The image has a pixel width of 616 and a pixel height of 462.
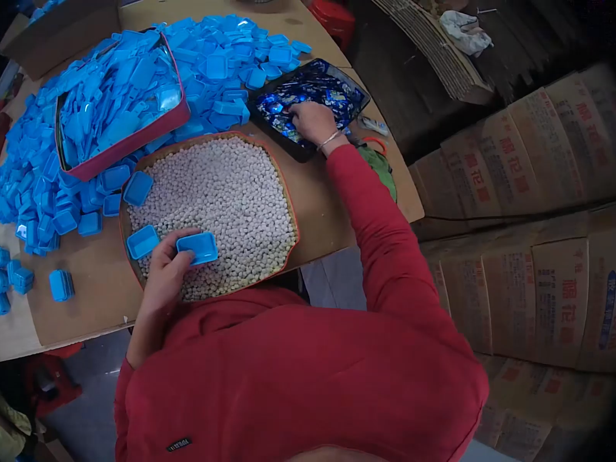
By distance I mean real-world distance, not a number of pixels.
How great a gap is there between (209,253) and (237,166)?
6.76 inches

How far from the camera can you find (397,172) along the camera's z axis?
578 mm

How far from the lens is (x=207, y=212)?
0.38 meters

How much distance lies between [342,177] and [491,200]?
979 millimetres

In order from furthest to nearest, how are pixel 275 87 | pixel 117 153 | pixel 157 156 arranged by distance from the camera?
pixel 275 87
pixel 157 156
pixel 117 153

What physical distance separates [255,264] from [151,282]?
0.573 feet

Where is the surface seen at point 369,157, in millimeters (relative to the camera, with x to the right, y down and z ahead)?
(150, -179, 544)

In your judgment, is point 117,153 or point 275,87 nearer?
point 117,153

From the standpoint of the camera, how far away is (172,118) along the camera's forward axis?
302 millimetres

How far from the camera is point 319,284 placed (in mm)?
1255

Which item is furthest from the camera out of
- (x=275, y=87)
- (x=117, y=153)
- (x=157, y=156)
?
(x=275, y=87)

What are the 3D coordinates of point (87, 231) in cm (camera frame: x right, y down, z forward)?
(-42.6, -0.5, 31.0)

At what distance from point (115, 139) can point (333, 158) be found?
37.1 centimetres

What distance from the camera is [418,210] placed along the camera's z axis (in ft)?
1.93

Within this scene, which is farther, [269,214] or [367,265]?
[269,214]

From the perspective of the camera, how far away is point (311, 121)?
0.41m

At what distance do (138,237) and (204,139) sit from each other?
8.63 inches

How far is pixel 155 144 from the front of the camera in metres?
0.34

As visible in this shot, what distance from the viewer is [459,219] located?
3.777ft

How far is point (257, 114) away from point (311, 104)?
146 millimetres

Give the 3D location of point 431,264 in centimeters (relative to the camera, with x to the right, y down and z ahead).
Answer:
(60.0, 15.7, 102.3)

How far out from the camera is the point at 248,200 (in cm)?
41.4
